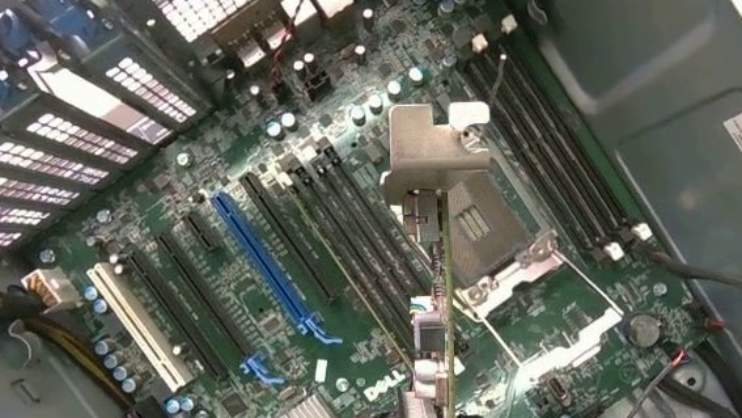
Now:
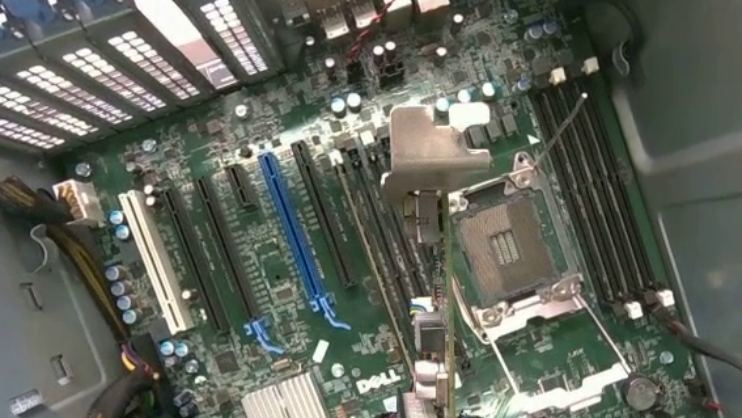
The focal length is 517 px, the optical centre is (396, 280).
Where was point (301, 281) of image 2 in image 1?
[284, 307]
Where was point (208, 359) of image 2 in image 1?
[216, 406]
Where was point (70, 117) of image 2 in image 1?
[17, 210]
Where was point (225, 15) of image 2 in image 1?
[133, 73]
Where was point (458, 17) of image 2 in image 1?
[368, 12]
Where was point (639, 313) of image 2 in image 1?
[620, 253]
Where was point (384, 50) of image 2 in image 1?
[304, 63]
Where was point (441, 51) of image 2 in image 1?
[360, 50]
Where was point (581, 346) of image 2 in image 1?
[573, 300]
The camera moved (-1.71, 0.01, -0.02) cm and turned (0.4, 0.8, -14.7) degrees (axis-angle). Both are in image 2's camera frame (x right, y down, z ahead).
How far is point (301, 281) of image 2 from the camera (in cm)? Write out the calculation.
In image 1: (284, 307)
Lens distortion: small
Without the rotation = (284, 307) rotated by (-0.4, -0.8, 14.7) degrees = (273, 280)
Shift in x = 273 − 301 = -28 px
Pixels from centre = 273 − 396 = -123 px
Depth = (focal length × move right − pixels from centre × move ahead) / shift = (517 × (-1.71) − (-123) × (-0.02)) / (-28) = (-884.07 − 2.46) / (-28) = -886.53 / (-28) = 31.7 cm
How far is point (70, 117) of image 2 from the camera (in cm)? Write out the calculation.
In image 1: (17, 210)
Lens distortion: small
Without the rotation = (17, 210) rotated by (-0.4, -0.8, 14.7) degrees = (37, 117)
Shift in x = 37 − 70 = -33 px
Pixels from centre = 37 − 396 = -359 px
Depth = (focal length × move right − pixels from centre × move ahead) / shift = (517 × (-1.71) − (-359) × (-0.02)) / (-33) = (-884.07 − 7.18) / (-33) = -891.25 / (-33) = 27.0 cm
